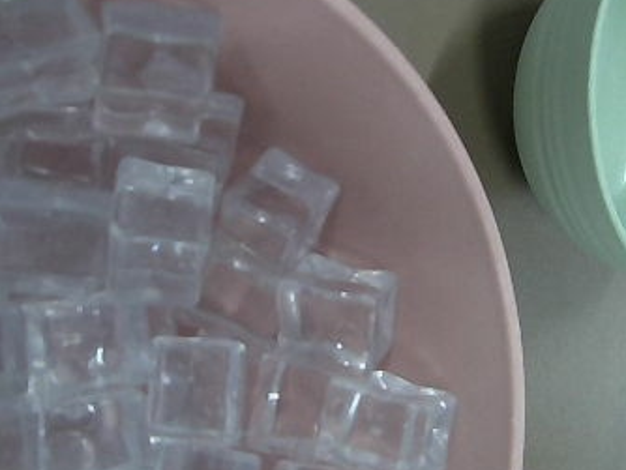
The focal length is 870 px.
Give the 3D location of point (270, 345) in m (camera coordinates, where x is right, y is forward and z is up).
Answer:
(-0.010, 0.206, -0.026)

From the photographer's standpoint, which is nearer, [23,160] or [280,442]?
[23,160]

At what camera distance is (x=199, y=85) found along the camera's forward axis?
0.571 feet

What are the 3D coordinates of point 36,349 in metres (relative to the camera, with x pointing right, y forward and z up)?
(-0.056, 0.177, -0.023)

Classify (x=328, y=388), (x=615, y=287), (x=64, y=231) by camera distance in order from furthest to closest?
(x=615, y=287), (x=328, y=388), (x=64, y=231)

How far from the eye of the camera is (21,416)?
0.175 meters

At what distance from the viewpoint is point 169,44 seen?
167 millimetres

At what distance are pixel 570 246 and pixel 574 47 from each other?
109 millimetres

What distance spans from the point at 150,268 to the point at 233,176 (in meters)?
0.030

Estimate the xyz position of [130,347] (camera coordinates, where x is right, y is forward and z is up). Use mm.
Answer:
(-39, 188, -24)

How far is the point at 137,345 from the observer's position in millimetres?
189

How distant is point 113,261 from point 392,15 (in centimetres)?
15.3

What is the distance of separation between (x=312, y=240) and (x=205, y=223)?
0.103ft

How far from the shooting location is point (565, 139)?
280 millimetres

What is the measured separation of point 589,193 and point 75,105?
0.582 ft

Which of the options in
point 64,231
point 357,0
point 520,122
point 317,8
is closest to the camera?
point 317,8

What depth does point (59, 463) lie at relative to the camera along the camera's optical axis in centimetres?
18.2

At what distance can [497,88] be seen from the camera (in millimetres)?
326

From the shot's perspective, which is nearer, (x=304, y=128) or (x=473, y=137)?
(x=304, y=128)

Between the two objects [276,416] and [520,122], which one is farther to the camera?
[520,122]

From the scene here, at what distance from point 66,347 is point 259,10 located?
0.261 ft

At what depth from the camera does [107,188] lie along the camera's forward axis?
182 mm

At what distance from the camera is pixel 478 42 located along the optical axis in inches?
12.52
